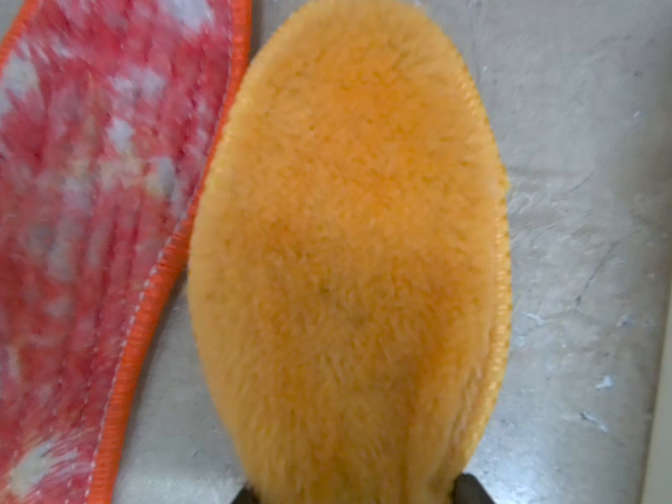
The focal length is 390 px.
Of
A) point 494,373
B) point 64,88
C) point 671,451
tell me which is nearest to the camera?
point 494,373

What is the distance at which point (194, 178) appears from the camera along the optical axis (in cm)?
12.3

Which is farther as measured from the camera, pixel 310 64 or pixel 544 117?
pixel 544 117

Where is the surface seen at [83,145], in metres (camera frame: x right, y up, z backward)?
(-0.075, 0.029, -0.125)

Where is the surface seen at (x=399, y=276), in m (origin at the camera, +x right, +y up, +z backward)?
(0.015, -0.005, -0.086)

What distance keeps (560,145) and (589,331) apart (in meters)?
0.06

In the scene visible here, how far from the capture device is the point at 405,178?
8.8 centimetres

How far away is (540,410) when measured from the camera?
0.386ft

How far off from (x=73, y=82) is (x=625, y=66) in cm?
17.3

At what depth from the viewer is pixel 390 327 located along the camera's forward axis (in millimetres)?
85

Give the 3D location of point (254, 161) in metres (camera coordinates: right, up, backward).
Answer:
(-0.018, 0.019, -0.090)

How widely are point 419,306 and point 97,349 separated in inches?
3.91

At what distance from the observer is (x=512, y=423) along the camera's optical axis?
4.64 inches

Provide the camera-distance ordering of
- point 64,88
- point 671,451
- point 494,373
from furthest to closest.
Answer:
point 64,88
point 671,451
point 494,373

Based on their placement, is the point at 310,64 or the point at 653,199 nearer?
the point at 310,64

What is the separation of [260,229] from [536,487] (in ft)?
0.38

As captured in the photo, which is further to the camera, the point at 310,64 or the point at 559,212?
the point at 559,212

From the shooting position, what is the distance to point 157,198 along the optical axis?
121 millimetres

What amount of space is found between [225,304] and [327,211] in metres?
0.03

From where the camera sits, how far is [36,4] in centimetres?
12.8

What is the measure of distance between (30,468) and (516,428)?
0.492ft

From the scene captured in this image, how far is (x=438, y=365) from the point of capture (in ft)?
0.27

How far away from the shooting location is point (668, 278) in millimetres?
118
